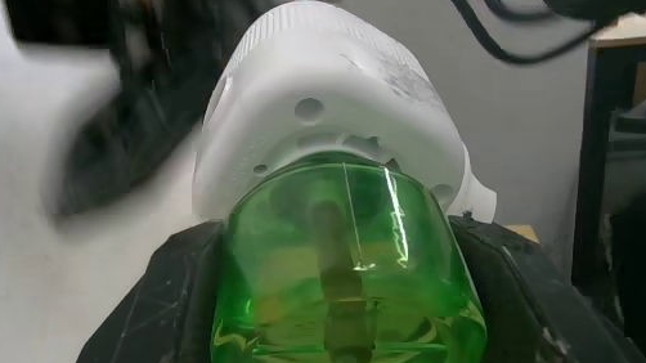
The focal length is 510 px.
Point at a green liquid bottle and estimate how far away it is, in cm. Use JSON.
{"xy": [350, 318], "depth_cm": 7.2}
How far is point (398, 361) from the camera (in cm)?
7.9
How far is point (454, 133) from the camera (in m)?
0.102
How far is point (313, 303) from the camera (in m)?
0.071
